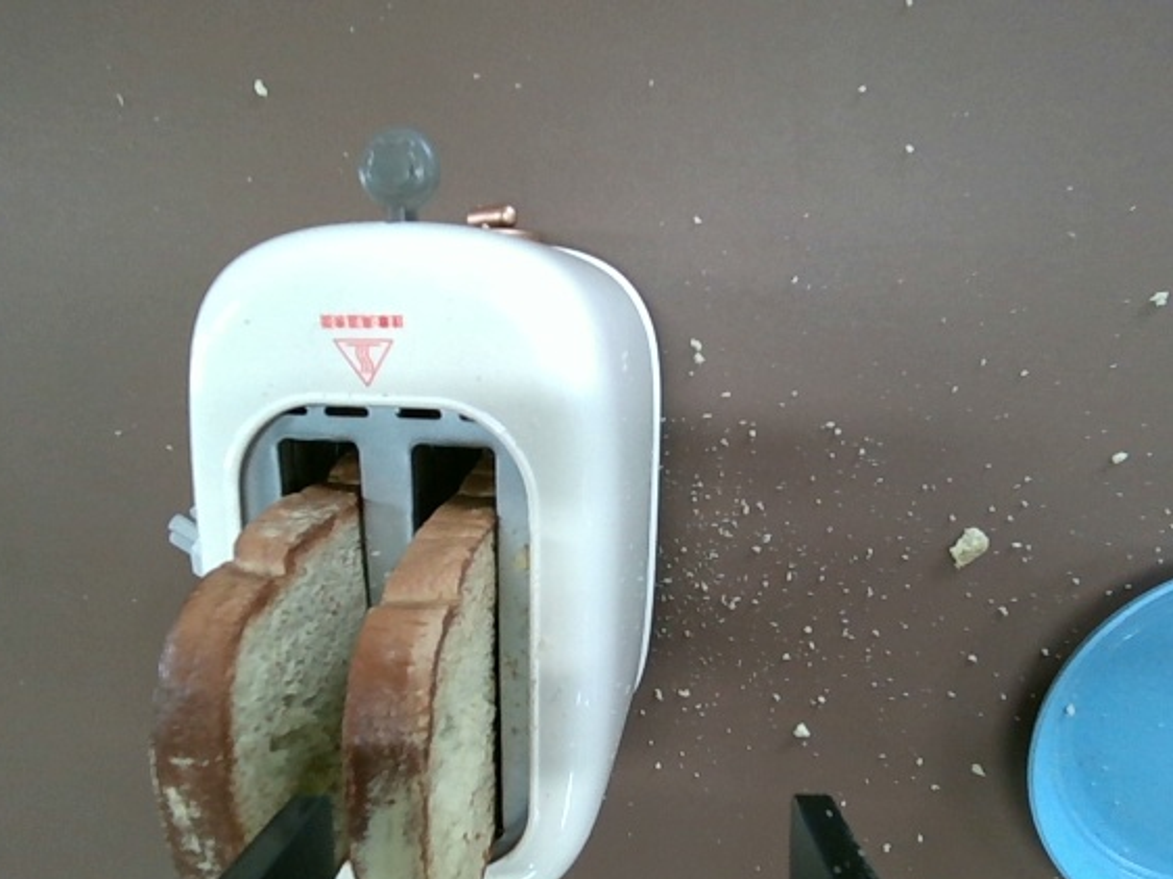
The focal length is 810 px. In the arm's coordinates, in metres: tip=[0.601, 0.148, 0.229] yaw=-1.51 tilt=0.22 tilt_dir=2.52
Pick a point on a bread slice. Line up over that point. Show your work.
Bread slice: pixel (420, 719)
Going straight down, the gripper lands at: (627, 618)
Error right in the picture: about -0.033 m
Error up in the picture: about 0.013 m (measured in the arm's xy plane; from this camera angle, the point appears below the landing spot)
Picture right, in the arm's axes = (cos(yaw), sin(yaw)) = (cos(-1.51), sin(-1.51)) = (0.061, -0.998)
Picture up, in the arm's axes = (-sin(yaw), cos(yaw)) = (0.998, 0.061)
Move = error right * picture right + error up * picture up = -0.033 * (0.061, -0.998) + 0.013 * (0.998, 0.061) = (0.011, 0.034) m
Goal = tip + move = (0.601, 0.148) + (0.011, 0.034) = (0.612, 0.182) m
Distance to move = sqrt(0.011^2 + 0.034^2) = 0.036 m
Lined up to begin with (within 0.02 m)? 0.036 >= 0.02, so no
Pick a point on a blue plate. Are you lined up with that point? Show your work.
Blue plate: pixel (1153, 756)
Going straight down, the gripper lands at: (627, 618)
Error right in the picture: about 0.236 m
Error up in the picture: about -0.115 m
Picture right, in the arm's axes = (cos(yaw), sin(yaw)) = (cos(-1.51), sin(-1.51)) = (0.061, -0.998)
Picture up, in the arm's axes = (-sin(yaw), cos(yaw)) = (0.998, 0.061)
Move = error right * picture right + error up * picture up = 0.236 * (0.061, -0.998) + (-0.115) * (0.998, 0.061) = (-0.100, -0.243) m
Goal = tip + move = (0.601, 0.148) + (-0.100, -0.243) = (0.501, -0.095) m
Distance to move = sqrt((-0.100)^2 + (-0.243)^2) = 0.263 m
Lined up (within 0.02 m)? 0.263 >= 0.02, so no
